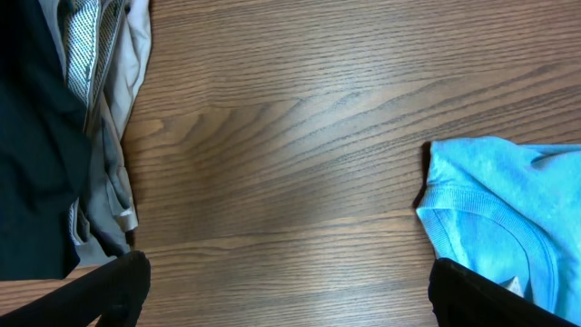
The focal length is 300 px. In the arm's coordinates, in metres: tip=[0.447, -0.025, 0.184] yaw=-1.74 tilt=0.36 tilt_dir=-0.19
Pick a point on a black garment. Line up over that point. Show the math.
Black garment: pixel (45, 146)
Where the gripper would land: (288, 180)
Error right in the picture ≈ -0.137 m
Error up in the picture ≈ 0.035 m
Picture right, in the arm's axes = (cos(yaw), sin(yaw)) = (cos(-1.74), sin(-1.74)) = (-0.168, -0.986)
Picture up, in the arm's axes = (-sin(yaw), cos(yaw)) = (0.986, -0.168)
Move = error right · picture right + error up · picture up = -0.137 · (-0.168, -0.986) + 0.035 · (0.986, -0.168) = (0.058, 0.129) m
Target = tip + move = (0.447, -0.025) + (0.058, 0.129) = (0.505, 0.104) m
Length of the move = √(0.058² + 0.129²) = 0.141 m
Lined up to begin with (within 0.02 m)? 0.141 ≥ 0.02, so no
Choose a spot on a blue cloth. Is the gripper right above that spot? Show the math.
Blue cloth: pixel (499, 209)
Where the gripper would land: (288, 180)
Error right in the picture ≈ 0.187 m
Error up in the picture ≈ -0.020 m
Picture right, in the arm's axes = (cos(yaw), sin(yaw)) = (cos(-1.74), sin(-1.74)) = (-0.168, -0.986)
Picture up, in the arm's axes = (-sin(yaw), cos(yaw)) = (0.986, -0.168)
Move = error right · picture right + error up · picture up = 0.187 · (-0.168, -0.986) + (-0.020) · (0.986, -0.168) = (-0.051, -0.181) m
Target = tip + move = (0.447, -0.025) + (-0.051, -0.181) = (0.396, -0.206) m
Length of the move = √((-0.051)² + (-0.181)²) = 0.188 m
Lined up (within 0.02 m)? 0.188 ≥ 0.02, so no
